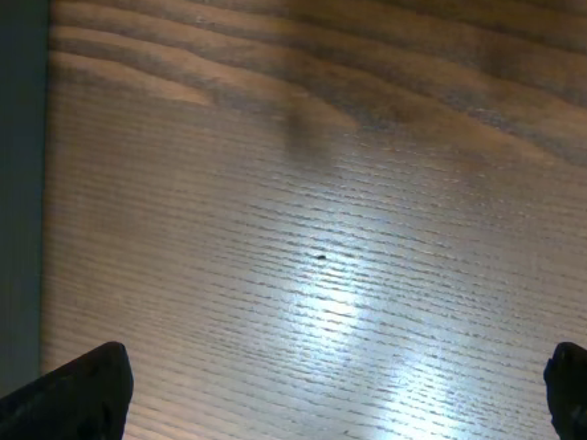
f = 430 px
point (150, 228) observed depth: 197 millimeters
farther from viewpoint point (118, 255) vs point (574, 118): point (118, 255)
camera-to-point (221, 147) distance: 180 millimeters
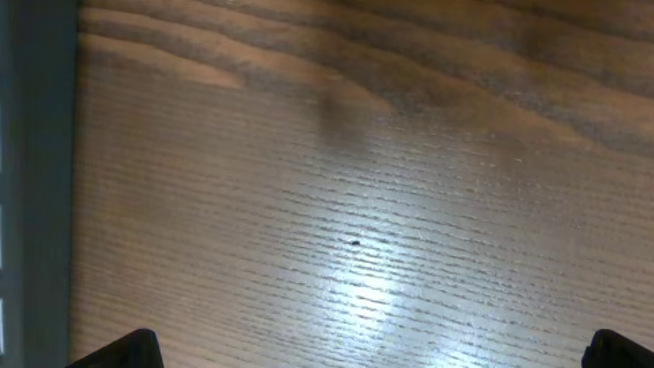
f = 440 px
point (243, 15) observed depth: 173 millimeters
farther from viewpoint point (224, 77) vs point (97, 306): point (97, 306)
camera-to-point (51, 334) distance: 213 millimeters
